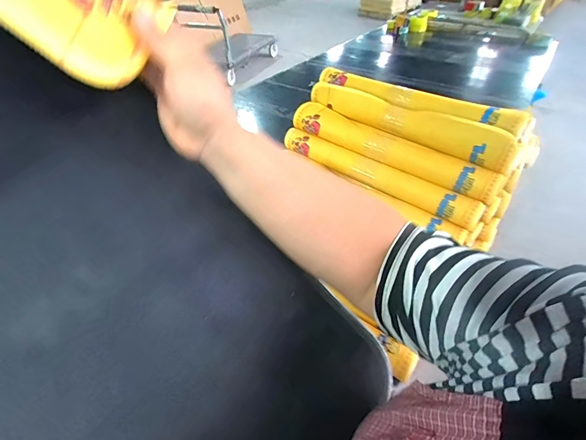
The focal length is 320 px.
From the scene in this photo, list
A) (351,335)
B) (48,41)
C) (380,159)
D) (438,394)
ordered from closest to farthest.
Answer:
(48,41), (438,394), (351,335), (380,159)

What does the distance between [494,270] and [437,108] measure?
0.588 meters

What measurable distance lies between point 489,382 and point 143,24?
38.5 cm

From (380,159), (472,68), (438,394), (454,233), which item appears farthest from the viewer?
(472,68)

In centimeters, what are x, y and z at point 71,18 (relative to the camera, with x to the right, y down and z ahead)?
(-14.6, -13.2, 21.0)

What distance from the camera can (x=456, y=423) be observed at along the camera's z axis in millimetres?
238

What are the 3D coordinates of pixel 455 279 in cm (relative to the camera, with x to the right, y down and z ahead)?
(14.0, 5.1, 27.6)

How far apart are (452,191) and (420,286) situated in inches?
18.21

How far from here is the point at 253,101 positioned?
1.695 metres

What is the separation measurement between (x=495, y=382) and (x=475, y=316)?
0.152ft

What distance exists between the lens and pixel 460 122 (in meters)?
0.663

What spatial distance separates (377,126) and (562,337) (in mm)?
671

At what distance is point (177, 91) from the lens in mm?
268

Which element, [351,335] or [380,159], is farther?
[380,159]

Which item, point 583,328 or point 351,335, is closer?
point 583,328

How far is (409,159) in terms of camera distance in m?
0.718

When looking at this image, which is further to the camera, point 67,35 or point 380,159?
point 380,159

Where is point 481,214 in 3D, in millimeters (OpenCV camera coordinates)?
(383, -11, 650)

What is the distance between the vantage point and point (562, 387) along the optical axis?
0.189 metres

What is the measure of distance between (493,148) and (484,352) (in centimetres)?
51.5

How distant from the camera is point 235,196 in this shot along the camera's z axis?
325 millimetres

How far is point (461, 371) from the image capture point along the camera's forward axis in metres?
0.268

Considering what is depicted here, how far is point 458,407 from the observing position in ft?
0.803
